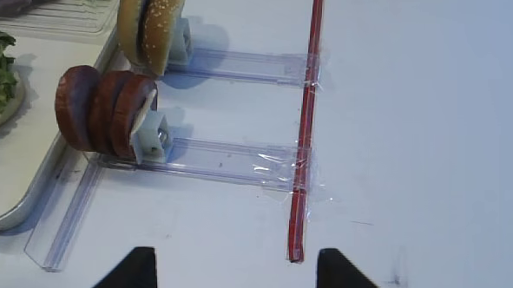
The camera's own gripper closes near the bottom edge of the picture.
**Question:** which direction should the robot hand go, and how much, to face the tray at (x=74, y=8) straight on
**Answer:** 6.9 inches to the left, then 2.4 inches up

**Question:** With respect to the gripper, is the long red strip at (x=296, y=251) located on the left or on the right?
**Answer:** right

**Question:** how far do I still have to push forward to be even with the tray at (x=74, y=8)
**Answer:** 15.6 inches

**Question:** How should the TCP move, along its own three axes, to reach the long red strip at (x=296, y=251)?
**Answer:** 1.7 inches to the right, then 3.7 inches down, then 6.2 inches forward

